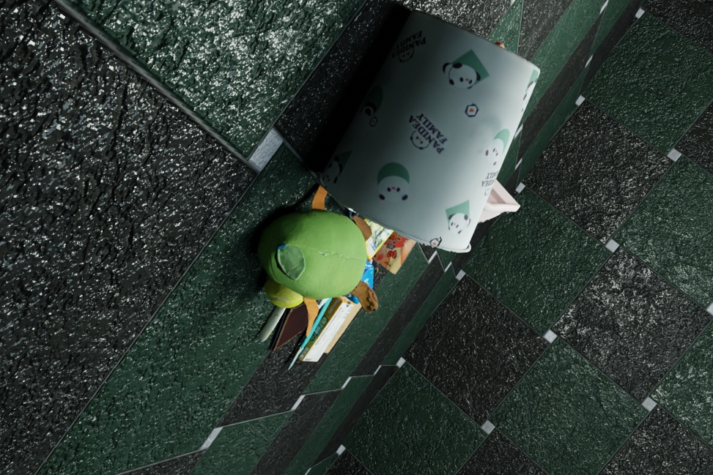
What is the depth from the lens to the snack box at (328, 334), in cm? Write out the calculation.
Opposite edges: (347, 298), (309, 362)
Physical size parallel to the image plane ≈ 15.8 cm
Size in the image = √((347 - 309)² + (362 - 298)²) = 74 px
Focal length ≈ 670 px
Depth = focal length · physical size / size in the image = 670 · 15.8 / 74 = 143.1 cm
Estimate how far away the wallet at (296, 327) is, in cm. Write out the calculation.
Opposite edges: (306, 298), (275, 351)
Physical size parallel to the image plane ≈ 11.1 cm
Size in the image = √((306 - 275)² + (351 - 298)²) = 61 px
Depth = focal length · physical size / size in the image = 670 · 11.1 / 61 = 121.9 cm
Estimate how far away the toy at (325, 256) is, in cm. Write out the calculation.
Opposite edges: (319, 186), (319, 299)
Physical size parallel to the image plane ≈ 15.8 cm
Size in the image = 299 - 186 = 113 px
Depth = focal length · physical size / size in the image = 670 · 15.8 / 113 = 93.7 cm
